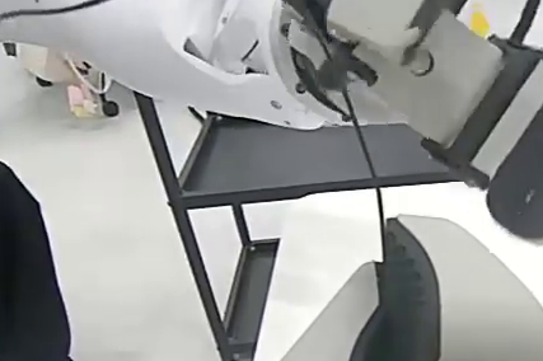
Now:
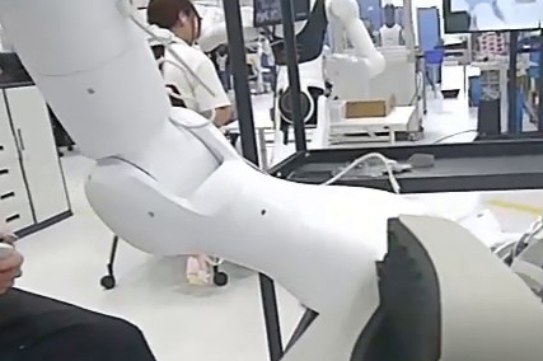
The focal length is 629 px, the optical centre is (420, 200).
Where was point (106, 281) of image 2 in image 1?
out of view
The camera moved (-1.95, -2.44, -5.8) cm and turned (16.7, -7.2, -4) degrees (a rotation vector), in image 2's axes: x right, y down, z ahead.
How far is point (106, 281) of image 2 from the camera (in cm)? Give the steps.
Same point in image 1: out of view, so can't triangulate
Estimated depth ≈ 192.3 cm
